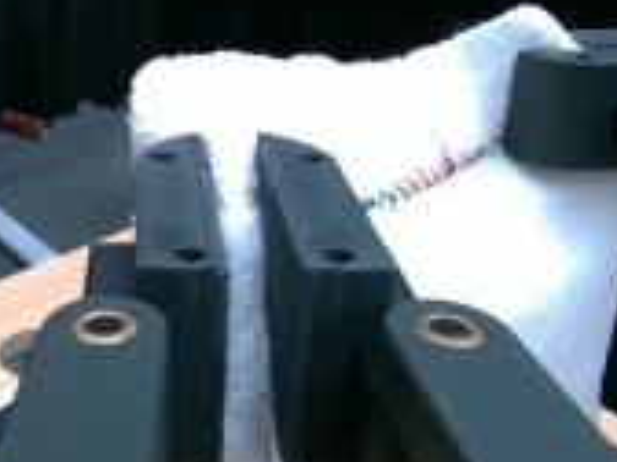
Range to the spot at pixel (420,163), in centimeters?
16.7
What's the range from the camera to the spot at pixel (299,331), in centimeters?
8.2
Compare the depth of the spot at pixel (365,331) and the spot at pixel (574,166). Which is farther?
spot at pixel (574,166)
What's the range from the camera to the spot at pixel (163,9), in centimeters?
144.9
